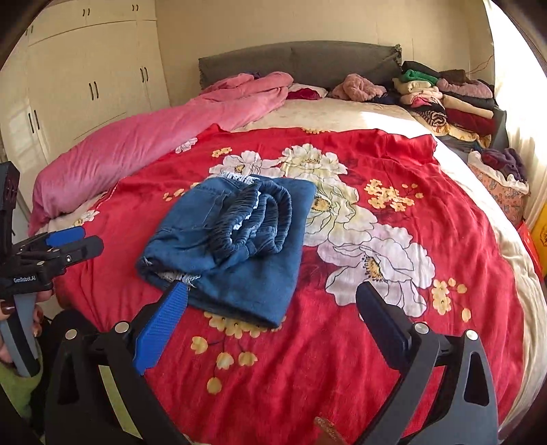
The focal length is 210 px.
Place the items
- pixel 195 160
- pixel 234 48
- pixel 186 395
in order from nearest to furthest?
1. pixel 186 395
2. pixel 195 160
3. pixel 234 48

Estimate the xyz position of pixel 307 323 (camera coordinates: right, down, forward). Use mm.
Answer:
(33, 91, 178)

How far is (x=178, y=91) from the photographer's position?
225.0 cm

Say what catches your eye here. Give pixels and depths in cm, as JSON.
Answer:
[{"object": "pants", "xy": [236, 260], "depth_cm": 20.9}]

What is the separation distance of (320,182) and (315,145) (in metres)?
0.160

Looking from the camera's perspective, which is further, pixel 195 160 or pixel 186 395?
pixel 195 160

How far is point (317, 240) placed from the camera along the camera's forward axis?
0.251 metres

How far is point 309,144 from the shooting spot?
18.55 inches

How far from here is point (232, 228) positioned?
0.207 meters

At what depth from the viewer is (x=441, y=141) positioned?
3.478ft

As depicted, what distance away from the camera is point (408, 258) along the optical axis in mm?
209

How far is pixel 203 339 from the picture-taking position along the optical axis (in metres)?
0.173

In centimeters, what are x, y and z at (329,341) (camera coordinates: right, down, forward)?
(5.1, 10.3, 16.1)

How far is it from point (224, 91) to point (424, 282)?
1.398 meters

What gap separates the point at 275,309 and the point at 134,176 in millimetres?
525

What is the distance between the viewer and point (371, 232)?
0.817ft

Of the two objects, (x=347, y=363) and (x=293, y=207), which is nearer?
(x=347, y=363)

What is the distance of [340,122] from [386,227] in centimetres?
68.8
